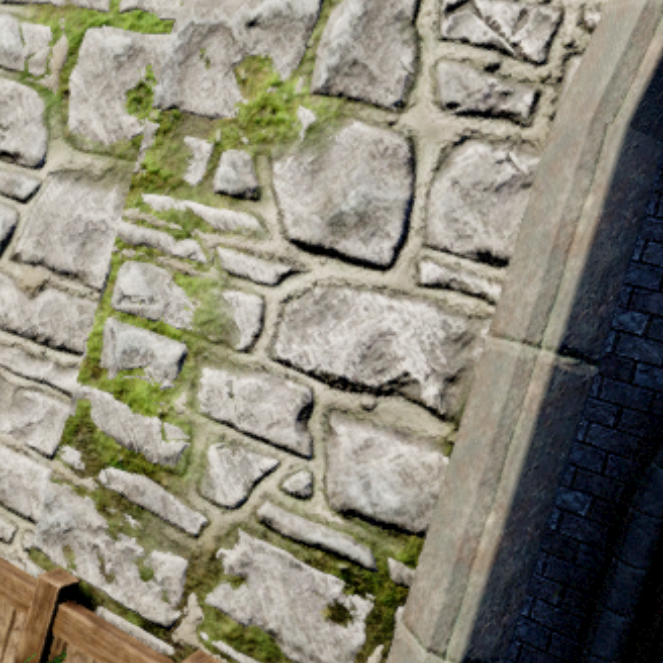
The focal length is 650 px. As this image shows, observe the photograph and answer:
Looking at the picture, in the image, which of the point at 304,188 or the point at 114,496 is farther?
the point at 114,496

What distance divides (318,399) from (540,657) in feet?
11.1

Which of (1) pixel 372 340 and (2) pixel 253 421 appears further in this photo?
(2) pixel 253 421

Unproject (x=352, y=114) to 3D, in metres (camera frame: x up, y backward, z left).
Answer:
(1.10, -3.27, -0.11)

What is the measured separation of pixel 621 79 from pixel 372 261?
1304 millimetres

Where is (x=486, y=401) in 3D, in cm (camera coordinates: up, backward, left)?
(-30, -276, -66)

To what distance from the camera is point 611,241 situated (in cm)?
261

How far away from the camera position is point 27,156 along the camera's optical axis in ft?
13.7

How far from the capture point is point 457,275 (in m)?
3.01

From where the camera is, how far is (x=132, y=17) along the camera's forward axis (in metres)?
3.92

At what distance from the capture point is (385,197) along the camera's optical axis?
10.4 ft

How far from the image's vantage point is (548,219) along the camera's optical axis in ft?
8.79

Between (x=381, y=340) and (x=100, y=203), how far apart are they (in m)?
2.00

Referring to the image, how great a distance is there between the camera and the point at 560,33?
9.52 feet

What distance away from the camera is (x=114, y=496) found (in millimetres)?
3688

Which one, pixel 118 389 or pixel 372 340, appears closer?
pixel 372 340

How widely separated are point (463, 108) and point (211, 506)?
7.82ft

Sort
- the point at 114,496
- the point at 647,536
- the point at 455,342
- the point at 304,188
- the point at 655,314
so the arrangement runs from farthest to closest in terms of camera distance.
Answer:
the point at 655,314 → the point at 647,536 → the point at 114,496 → the point at 304,188 → the point at 455,342

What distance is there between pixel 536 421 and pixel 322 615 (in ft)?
4.75

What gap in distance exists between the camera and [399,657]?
2.87 m

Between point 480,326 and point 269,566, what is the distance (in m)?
1.60

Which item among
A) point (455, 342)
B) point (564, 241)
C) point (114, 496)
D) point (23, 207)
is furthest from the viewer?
point (23, 207)

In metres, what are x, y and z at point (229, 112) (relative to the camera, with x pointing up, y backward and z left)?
(1.21, -3.56, 0.56)
